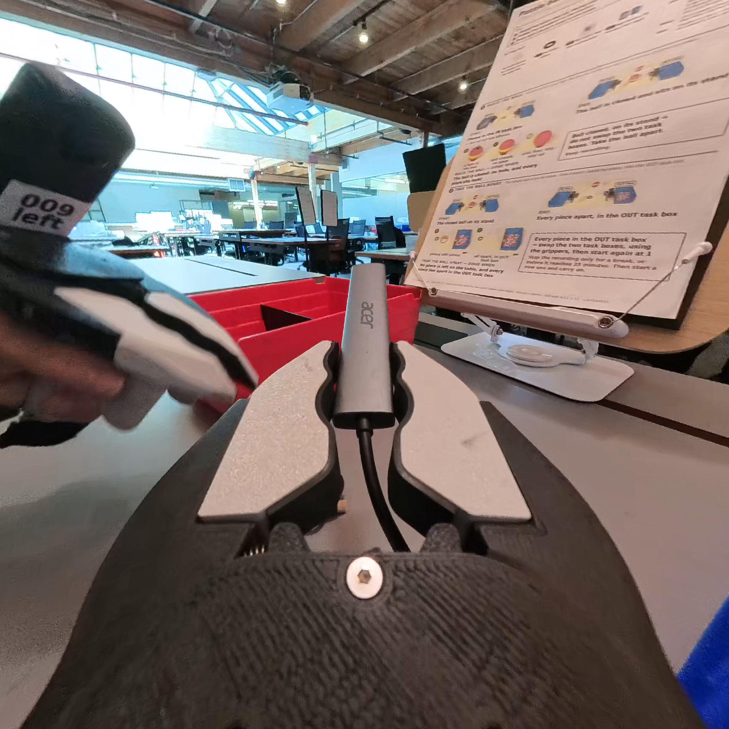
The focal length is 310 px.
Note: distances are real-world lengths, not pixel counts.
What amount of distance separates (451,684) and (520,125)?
524mm

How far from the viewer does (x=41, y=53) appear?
3.98 m

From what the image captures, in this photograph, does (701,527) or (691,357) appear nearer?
(701,527)

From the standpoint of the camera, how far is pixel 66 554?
0.617 ft

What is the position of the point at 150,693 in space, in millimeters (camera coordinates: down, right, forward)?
(42, -27, 39)

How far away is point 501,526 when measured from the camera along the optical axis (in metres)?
0.06

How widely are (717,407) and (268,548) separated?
19.32 inches

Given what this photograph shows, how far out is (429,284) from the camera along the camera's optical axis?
415mm

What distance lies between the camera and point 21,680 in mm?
135

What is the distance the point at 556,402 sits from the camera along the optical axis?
13.76 inches

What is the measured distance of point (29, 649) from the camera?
0.477 ft

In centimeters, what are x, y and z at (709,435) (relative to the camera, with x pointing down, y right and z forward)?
(6.8, 33.0, 29.2)

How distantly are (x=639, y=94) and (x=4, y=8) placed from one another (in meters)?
5.90

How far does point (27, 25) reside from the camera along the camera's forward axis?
3.30 metres

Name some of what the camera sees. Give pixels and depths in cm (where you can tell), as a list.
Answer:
- red bin (315,311)
- grey hub (365,347): 12.8 cm
- desk (591,493)
- stand (552,347): 49.1 cm

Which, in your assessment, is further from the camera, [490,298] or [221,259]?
[221,259]

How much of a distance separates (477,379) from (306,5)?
5.82 meters

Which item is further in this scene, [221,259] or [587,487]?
[221,259]
